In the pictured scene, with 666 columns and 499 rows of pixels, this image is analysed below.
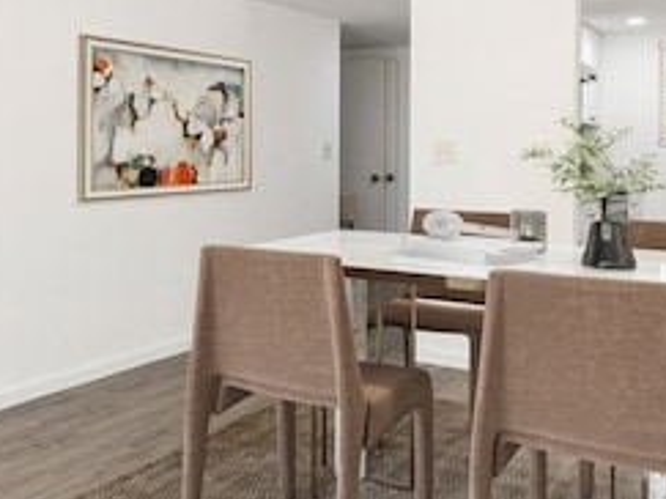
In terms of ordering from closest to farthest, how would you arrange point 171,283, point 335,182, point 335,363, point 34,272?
point 335,363 < point 34,272 < point 171,283 < point 335,182

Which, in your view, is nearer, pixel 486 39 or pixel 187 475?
pixel 187 475

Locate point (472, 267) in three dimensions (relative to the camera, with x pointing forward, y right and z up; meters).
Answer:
(2.32, 0.39, -0.04)

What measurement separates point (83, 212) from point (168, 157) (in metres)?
0.71

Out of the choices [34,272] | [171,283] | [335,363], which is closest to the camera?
[335,363]

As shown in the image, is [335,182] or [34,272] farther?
[335,182]

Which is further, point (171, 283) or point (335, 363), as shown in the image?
point (171, 283)

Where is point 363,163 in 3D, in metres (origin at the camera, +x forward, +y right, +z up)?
(8.31, 0.30, 0.92)

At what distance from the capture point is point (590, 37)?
25.0 ft

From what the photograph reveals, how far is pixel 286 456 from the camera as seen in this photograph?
2927mm

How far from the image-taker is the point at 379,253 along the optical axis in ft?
8.75

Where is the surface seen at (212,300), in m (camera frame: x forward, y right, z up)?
(2.36, -0.35, -0.14)

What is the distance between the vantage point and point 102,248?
4.31 m

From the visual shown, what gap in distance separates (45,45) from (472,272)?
263 centimetres

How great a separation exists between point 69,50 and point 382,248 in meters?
2.15

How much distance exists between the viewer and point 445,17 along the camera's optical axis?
4556 millimetres

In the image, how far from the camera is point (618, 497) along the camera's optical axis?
3.04 meters

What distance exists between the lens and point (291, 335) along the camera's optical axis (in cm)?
223

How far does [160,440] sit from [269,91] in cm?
286

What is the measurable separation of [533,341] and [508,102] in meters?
2.79

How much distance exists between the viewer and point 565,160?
2322 mm

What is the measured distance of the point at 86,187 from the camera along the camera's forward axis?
4.15 metres

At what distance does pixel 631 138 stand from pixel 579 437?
22.1 ft
